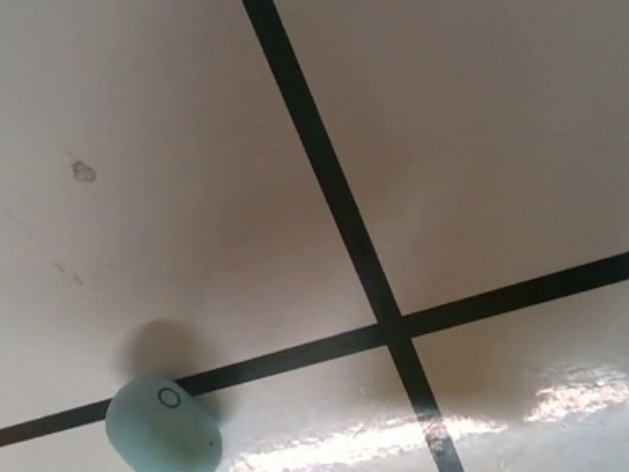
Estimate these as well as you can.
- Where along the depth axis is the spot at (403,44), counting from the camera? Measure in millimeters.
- It's roughly 87 mm from the lens.
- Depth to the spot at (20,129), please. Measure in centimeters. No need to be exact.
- 10 cm.
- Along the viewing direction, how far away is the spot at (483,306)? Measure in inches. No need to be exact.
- About 4 in from the camera.
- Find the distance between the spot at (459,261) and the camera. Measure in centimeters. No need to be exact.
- It's roughly 9 cm from the lens.
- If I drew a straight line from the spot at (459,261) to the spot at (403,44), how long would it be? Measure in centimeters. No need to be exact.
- They're about 3 cm apart.
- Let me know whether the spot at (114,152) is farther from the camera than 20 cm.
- no
